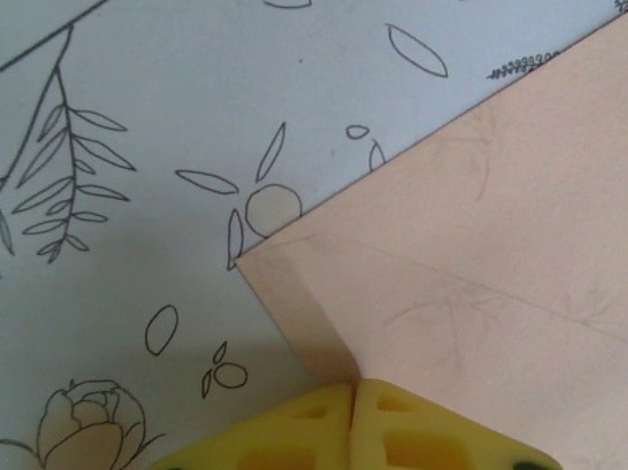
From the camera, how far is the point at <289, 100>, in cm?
Somewhere near 8.1 centimeters.
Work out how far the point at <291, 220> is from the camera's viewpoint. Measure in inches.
3.4 inches, roughly.
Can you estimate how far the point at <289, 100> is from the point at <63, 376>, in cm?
Around 5.5 centimeters, point to point.
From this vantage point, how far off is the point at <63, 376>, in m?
I'd say 0.082 meters.
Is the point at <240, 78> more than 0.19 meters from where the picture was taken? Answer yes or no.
no
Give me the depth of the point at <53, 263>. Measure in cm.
Close to 7.8 centimeters.
